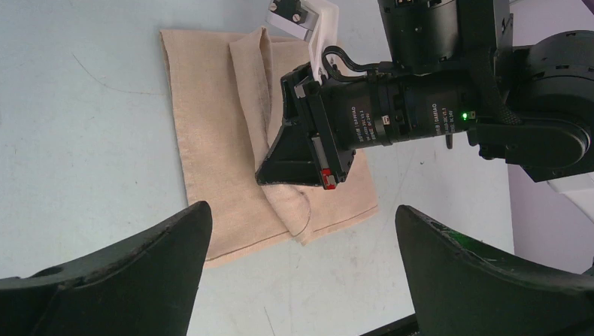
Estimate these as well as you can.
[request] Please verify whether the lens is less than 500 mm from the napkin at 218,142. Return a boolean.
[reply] True
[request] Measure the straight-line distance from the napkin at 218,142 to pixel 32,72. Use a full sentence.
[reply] Going straight from the napkin at 218,142 to pixel 32,72 covers 164 mm.
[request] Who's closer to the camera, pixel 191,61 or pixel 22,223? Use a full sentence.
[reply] Depth-wise, of pixel 191,61 and pixel 22,223, the nearer is pixel 22,223.
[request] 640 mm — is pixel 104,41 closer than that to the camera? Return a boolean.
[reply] True
